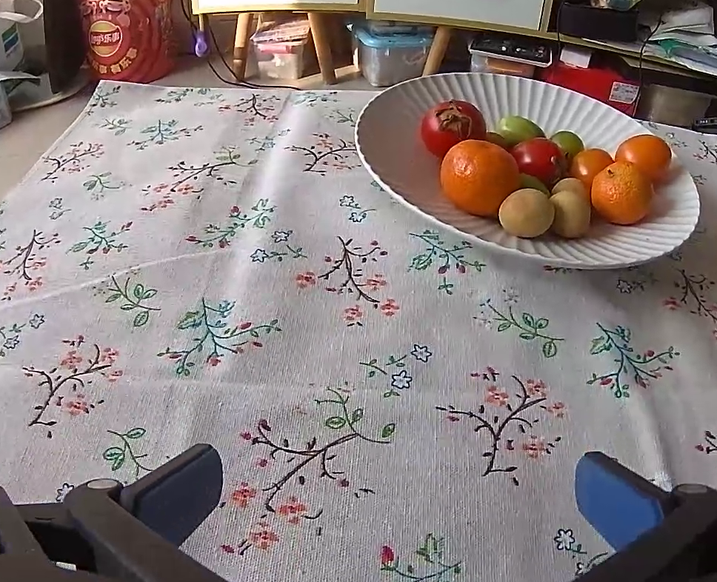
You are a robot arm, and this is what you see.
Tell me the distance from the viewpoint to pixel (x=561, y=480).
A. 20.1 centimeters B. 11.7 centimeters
A
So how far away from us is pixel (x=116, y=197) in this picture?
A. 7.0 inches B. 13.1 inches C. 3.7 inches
B
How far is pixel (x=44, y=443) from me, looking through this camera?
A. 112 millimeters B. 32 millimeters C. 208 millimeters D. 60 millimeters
C
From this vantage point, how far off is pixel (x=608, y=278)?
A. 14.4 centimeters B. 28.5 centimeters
B
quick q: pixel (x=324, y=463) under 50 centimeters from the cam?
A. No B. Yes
B
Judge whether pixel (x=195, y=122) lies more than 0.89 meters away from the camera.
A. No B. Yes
A
